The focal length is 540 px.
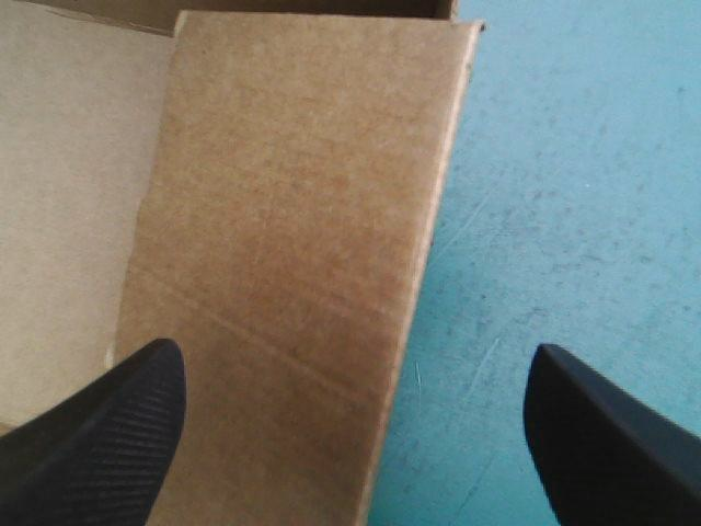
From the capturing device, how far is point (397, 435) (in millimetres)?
231

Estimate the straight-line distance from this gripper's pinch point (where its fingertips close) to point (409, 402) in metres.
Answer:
0.117

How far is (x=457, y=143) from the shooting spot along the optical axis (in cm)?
22.5

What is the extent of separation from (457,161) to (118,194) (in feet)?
0.473

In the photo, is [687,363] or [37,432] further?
[687,363]

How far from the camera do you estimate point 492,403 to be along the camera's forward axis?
0.748 ft

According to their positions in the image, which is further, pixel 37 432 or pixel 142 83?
pixel 142 83

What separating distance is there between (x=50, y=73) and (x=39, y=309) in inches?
3.97

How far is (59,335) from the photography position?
9.27 inches

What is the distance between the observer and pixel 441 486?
23.1 cm

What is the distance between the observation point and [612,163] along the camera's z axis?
0.223 metres

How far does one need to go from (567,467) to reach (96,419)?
0.083m

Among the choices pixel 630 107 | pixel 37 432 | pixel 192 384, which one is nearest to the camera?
pixel 37 432

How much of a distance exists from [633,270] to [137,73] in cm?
22.2

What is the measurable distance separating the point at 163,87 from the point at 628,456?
0.214 metres

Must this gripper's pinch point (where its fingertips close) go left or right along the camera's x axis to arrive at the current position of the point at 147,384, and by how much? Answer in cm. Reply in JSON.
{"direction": "left", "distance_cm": 3.9}

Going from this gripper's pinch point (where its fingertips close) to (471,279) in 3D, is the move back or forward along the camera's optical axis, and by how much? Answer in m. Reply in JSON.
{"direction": "forward", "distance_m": 0.105}

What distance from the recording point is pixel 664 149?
0.222 meters

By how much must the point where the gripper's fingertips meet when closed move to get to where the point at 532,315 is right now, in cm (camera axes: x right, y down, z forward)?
(7.5, 0.0, 10.4)

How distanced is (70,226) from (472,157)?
173 mm

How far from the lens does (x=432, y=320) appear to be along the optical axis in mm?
228

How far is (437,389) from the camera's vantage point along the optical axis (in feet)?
0.751

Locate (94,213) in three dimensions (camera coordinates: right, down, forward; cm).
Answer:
(-10.9, -1.0, 23.3)

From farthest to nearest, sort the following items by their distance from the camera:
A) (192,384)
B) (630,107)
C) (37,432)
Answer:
(630,107), (192,384), (37,432)

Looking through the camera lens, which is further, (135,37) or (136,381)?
(135,37)

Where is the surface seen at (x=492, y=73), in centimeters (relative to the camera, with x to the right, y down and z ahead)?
(5.9, -6.7, 22.4)

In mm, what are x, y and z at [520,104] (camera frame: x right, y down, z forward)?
(71, -55, 224)
